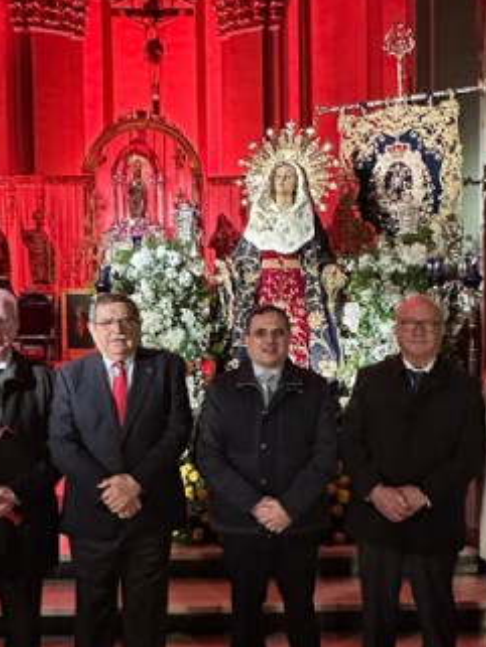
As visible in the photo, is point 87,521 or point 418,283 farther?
point 418,283

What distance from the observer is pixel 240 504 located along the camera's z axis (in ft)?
13.9

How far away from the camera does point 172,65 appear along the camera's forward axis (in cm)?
2169

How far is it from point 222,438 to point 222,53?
1791 cm

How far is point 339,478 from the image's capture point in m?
6.28

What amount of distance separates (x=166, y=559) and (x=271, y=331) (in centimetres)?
110

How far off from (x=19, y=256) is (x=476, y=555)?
14.3m

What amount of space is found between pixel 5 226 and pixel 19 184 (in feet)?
2.71

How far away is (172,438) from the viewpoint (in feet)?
14.1

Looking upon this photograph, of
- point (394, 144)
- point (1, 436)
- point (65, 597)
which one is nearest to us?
point (1, 436)

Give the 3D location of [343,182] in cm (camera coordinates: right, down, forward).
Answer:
(90, -126, 894)

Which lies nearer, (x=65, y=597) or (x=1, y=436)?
(x=1, y=436)

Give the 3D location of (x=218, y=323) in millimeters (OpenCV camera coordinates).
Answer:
(-164, 2, 7002)

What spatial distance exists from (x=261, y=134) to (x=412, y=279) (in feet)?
46.8

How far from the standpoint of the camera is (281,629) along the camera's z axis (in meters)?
5.42

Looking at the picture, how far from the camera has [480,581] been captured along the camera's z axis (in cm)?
571

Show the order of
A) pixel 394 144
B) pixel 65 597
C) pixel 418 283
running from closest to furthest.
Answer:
pixel 65 597
pixel 418 283
pixel 394 144

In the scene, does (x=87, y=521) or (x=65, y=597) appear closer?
(x=87, y=521)

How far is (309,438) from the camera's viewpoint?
14.3ft

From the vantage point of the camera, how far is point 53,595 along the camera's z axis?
18.7 ft

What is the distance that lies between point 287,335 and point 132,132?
15.8 meters

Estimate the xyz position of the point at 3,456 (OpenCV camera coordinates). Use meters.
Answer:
(-0.97, 0.54, 4.14)

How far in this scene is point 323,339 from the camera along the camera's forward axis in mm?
7262
